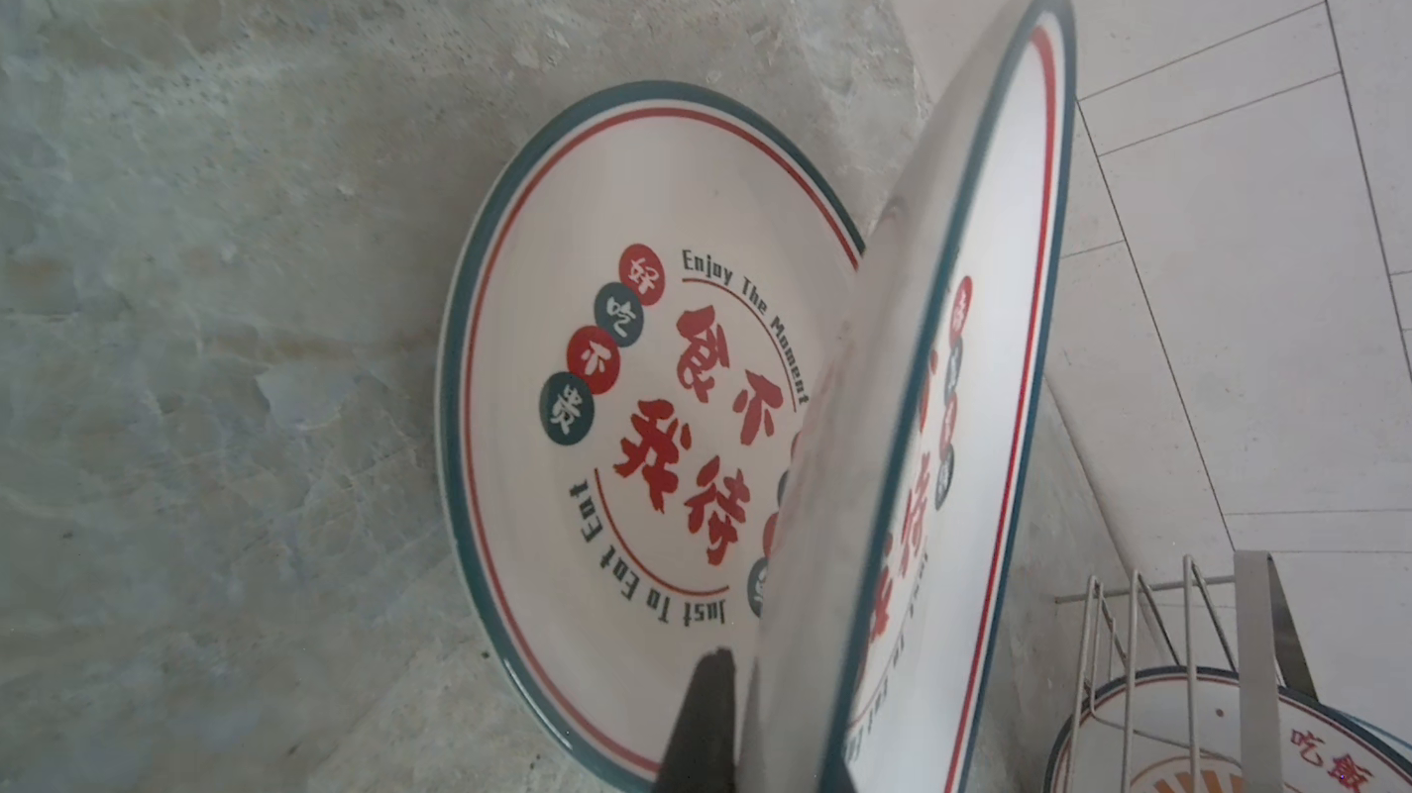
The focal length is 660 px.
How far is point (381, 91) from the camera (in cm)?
16.6
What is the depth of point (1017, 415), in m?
0.209
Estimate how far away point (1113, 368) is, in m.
0.506
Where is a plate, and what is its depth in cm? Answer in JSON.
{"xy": [662, 253], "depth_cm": 20.7}
